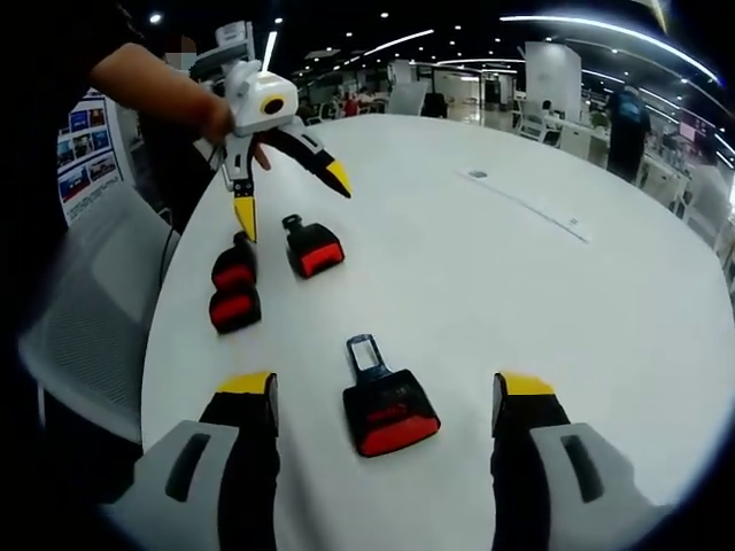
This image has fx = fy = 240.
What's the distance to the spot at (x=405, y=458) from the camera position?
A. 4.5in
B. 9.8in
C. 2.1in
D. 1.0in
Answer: A
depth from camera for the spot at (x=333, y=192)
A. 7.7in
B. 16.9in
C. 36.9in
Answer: B
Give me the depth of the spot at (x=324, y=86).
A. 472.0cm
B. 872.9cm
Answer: A
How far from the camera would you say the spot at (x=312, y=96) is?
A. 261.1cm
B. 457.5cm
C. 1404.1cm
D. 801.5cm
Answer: B
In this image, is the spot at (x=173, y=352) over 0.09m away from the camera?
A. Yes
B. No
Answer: A
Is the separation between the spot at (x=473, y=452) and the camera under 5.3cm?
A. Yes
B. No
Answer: B
